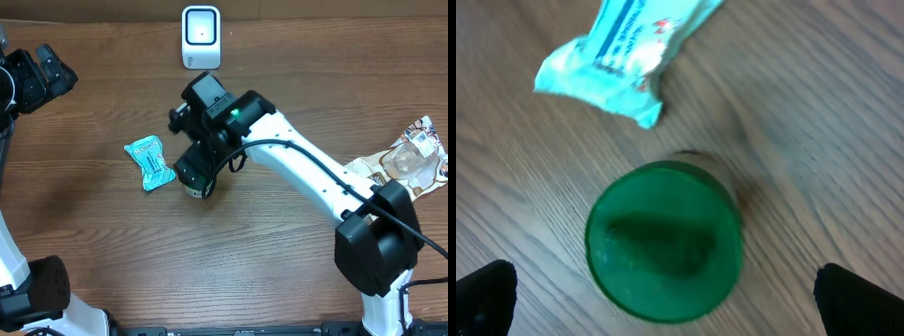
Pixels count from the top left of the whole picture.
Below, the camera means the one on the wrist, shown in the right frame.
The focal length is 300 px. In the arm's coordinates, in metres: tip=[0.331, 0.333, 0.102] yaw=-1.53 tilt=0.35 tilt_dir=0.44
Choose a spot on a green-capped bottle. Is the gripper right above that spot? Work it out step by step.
Green-capped bottle: pixel (663, 242)
Where the gripper would land: (680, 249)
Gap right in the image: about -0.007 m
Gap up in the image: about 0.002 m
Image right, in the arm's axes = (cos(yaw), sin(yaw)) = (cos(-1.53), sin(-1.53)) = (0.041, -0.999)
Image up, in the arm's axes = (-sin(yaw), cos(yaw)) = (0.999, 0.041)
Move = gap right * image right + gap up * image up = -0.007 * (0.041, -0.999) + 0.002 * (0.999, 0.041) = (0.002, 0.007) m
Goal = tip + move = (0.331, 0.333) + (0.002, 0.007) = (0.333, 0.340) m
Distance to move = sqrt(0.002^2 + 0.007^2) = 0.007 m
Lined up (within 0.02 m)? 0.007 < 0.02, so yes
